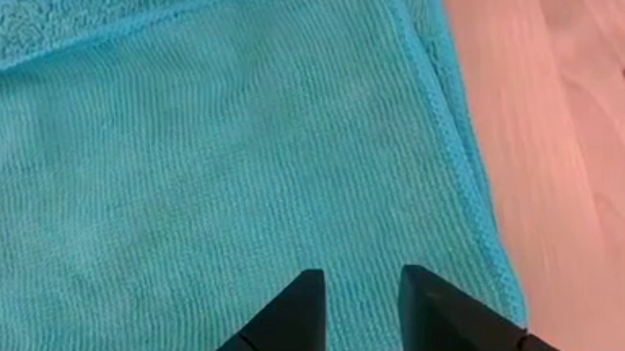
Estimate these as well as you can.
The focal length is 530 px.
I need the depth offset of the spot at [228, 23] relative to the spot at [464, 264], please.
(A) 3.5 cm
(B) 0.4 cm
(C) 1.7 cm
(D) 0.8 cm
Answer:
A
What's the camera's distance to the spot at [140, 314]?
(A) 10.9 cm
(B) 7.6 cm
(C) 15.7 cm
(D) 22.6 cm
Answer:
C
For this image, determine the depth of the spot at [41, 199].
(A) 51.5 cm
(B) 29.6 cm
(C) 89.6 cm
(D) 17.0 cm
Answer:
D
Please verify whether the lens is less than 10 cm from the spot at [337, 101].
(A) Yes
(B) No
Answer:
B
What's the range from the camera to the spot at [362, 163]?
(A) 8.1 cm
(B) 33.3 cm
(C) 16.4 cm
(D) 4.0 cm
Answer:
C
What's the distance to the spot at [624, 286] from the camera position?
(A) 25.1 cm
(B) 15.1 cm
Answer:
B
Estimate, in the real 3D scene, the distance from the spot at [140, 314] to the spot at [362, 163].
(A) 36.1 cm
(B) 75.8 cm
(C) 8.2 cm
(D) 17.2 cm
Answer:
C
